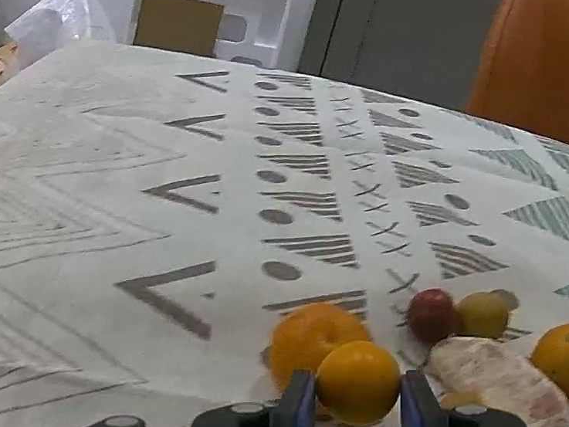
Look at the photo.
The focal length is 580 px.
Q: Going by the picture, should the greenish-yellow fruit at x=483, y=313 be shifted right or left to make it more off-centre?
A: right
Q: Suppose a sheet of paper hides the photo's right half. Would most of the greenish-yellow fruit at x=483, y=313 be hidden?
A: yes
